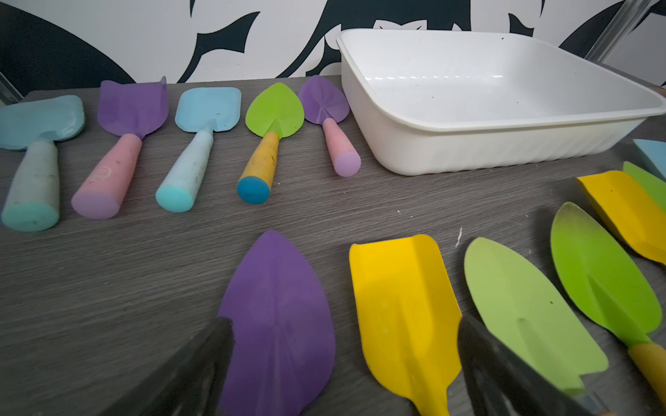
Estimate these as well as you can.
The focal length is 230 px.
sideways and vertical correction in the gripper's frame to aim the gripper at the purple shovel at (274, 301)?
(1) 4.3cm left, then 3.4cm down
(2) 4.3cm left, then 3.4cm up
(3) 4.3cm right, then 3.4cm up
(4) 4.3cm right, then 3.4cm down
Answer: (1) 4.3cm left, then 3.4cm down
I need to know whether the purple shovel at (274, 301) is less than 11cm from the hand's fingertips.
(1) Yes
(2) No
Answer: (1) Yes
